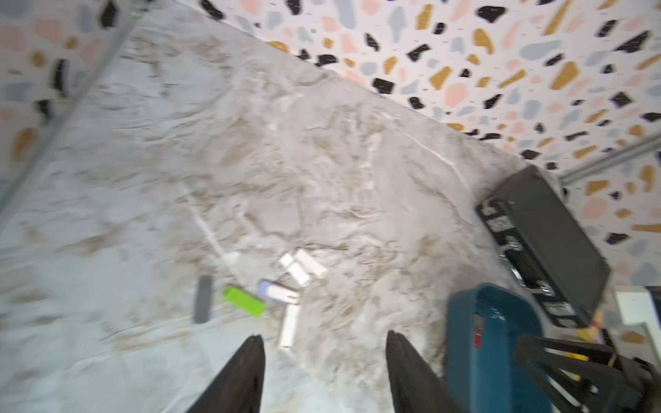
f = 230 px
How far off is point [244, 175] from whoever took this picture? No need to be exact.
The depth is 15 inches.
How far does the camera sit from point [395, 63]? No need to be exact.
Around 20 inches.
Work out how far point [540, 346] is from the camera's viewpoint. No need to be exact.
I'd estimate 11 inches.
